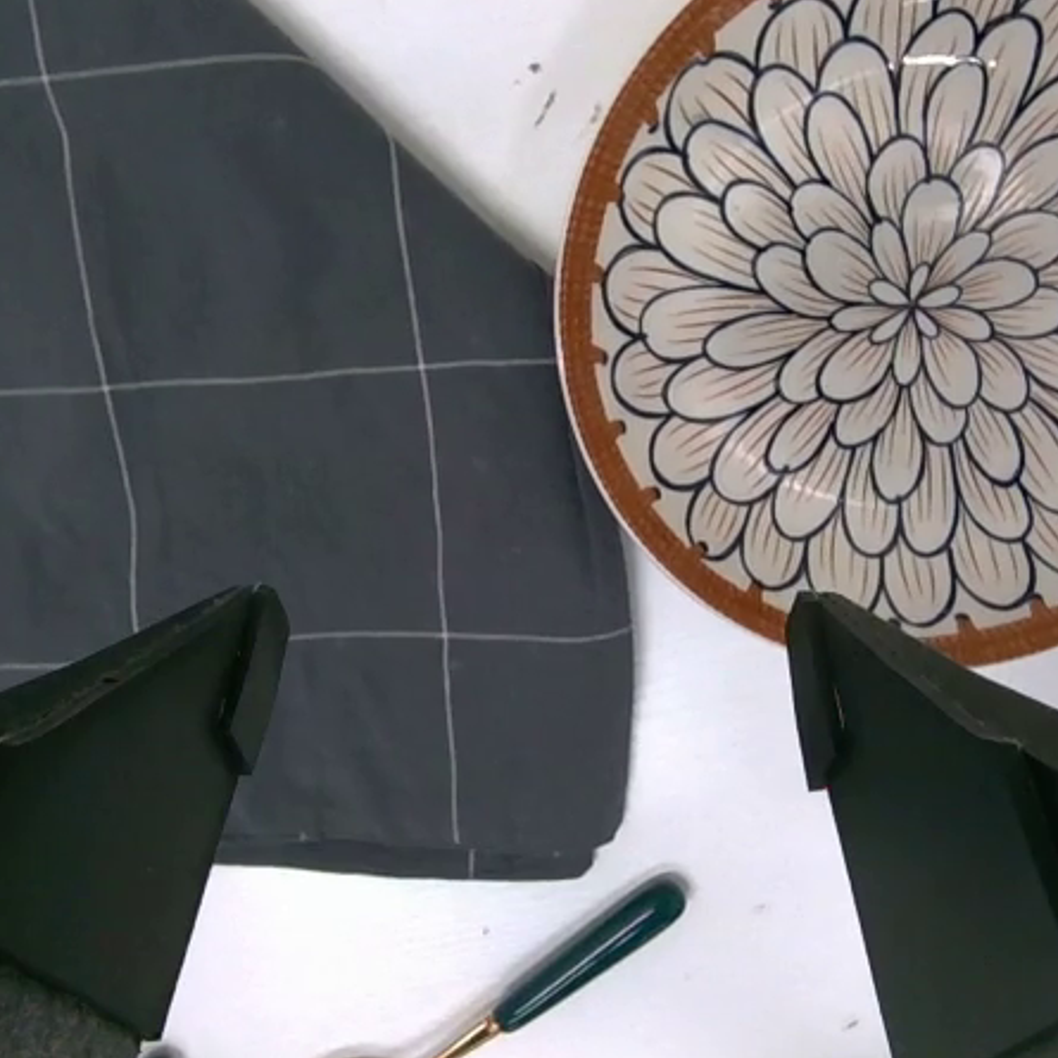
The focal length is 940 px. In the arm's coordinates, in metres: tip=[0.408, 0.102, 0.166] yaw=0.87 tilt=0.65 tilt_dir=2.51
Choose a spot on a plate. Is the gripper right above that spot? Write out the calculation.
Plate: pixel (930, 338)
Spot straight below the gripper: (579, 455)
Error right in the image: about 0.104 m
Error up in the image: about 0.035 m
Image right, in the arm's axes = (cos(yaw), sin(yaw)) = (cos(0.87), sin(0.87)) = (0.645, 0.764)
Image up, in the arm's axes = (-sin(yaw), cos(yaw)) = (-0.764, 0.645)
Move = error right * image right + error up * image up = 0.104 * (0.645, 0.764) + 0.035 * (-0.764, 0.645) = (0.040, 0.102) m
New position = tip + move = (0.408, 0.102) + (0.040, 0.102) = (0.448, 0.204) m
Length of the move = sqrt(0.040^2 + 0.102^2) = 0.110 m
Lined up (within 0.02 m)? 0.110 >= 0.02, so no
